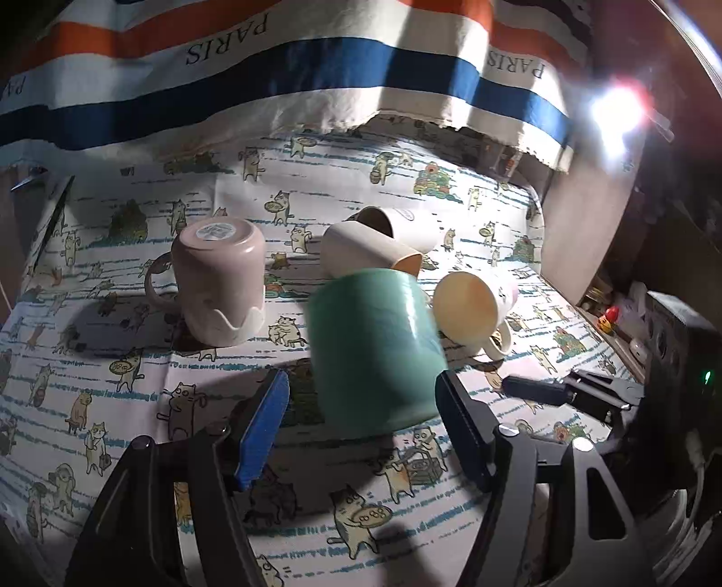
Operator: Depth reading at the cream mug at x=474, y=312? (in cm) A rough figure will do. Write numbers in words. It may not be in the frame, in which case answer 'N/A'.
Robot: twenty-six centimetres
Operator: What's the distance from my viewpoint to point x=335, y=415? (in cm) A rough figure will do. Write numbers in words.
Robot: fourteen centimetres
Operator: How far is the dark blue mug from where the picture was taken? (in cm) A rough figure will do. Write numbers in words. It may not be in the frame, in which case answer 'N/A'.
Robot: N/A
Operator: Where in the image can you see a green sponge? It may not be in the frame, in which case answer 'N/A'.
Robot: N/A
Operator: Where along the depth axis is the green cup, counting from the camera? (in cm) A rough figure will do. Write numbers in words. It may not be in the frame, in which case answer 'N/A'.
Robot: fourteen centimetres
